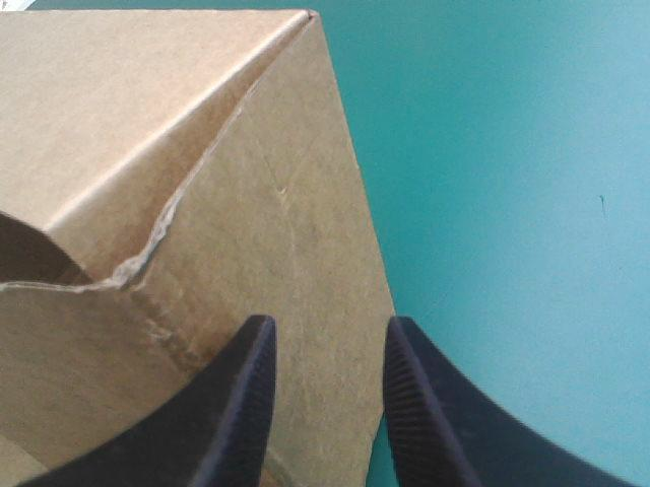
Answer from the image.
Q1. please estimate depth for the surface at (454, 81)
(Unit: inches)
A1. It's 14.1 in away.

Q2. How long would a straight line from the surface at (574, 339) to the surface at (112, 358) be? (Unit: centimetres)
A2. Estimated: 20.9 cm.

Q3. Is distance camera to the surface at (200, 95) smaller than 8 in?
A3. yep

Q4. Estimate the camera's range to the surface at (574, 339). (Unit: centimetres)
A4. 23.8 cm, roughly.

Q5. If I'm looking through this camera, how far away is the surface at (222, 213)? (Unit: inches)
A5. It's 4.4 in away.

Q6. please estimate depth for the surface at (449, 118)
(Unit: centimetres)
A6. The camera is 34.0 cm from the surface at (449, 118).

